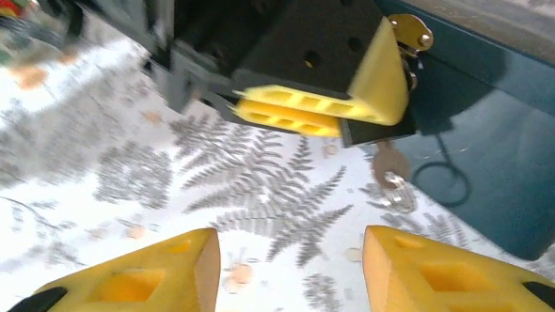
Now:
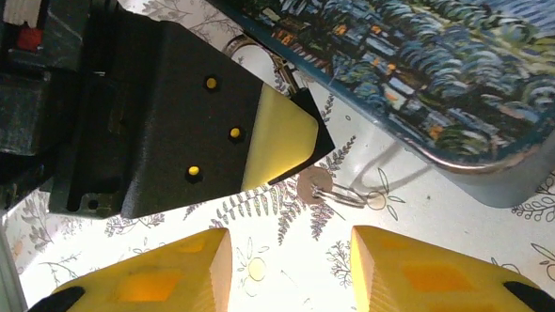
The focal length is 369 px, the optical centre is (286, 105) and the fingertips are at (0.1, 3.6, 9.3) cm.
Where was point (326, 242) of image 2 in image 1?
[307, 272]
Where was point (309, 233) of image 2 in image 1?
[293, 261]
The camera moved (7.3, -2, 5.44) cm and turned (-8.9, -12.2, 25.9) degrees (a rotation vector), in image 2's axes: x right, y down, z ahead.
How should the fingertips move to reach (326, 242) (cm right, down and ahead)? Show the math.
Same point in image 1: (307, 272)
Lens distortion: small
Without the rotation = (307, 272) rotated by (8.9, 12.2, -25.9) degrees = (442, 173)
Parallax in x = 442 - 326 = 116 px
Pixels from centre = 442 - 286 = 156 px
Depth = (focal length * move right - pixels from centre * move ahead) / parallax = (369 * 7.3 - 156 * 5.44) / 116 = (2693.7 - 848.64) / 116 = 1845.06 / 116 = 15.9 cm
Right of the camera = (x - centre x) * depth / focal length = (326 - 286) * 15.9 / 369 = 1.7 cm
Down from the camera = (y - centre y) * depth / focal length = (242 - 105) * 15.9 / 369 = 5.9 cm
From the fingertips = (right, down, depth) - fingertips = (1.7, 5.9, 15.9) - (0.1, 3.6, 9.3) = (1.6, 2.3, 6.6) cm
Would the fingertips close on that exact spot? no
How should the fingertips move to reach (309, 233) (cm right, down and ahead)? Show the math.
Same point in image 1: (293, 261)
Lens distortion: small
Without the rotation = (293, 261) rotated by (8.9, 12.2, -25.9) degrees = (424, 168)
Parallax in x = 424 - 309 = 115 px
Pixels from centre = 424 - 286 = 138 px
Depth = (focal length * move right - pixels from centre * move ahead) / parallax = (369 * 7.3 - 138 * 5.44) / 115 = (2693.7 - 750.72) / 115 = 1942.98 / 115 = 16.9 cm
Right of the camera = (x - centre x) * depth / focal length = (309 - 286) * 16.9 / 369 = 1.1 cm
Down from the camera = (y - centre y) * depth / focal length = (233 - 105) * 16.9 / 369 = 5.9 cm
From the fingertips = (right, down, depth) - fingertips = (1.1, 5.9, 16.9) - (0.1, 3.6, 9.3) = (1.0, 2.3, 7.6) cm
Would the fingertips close on that exact spot? no
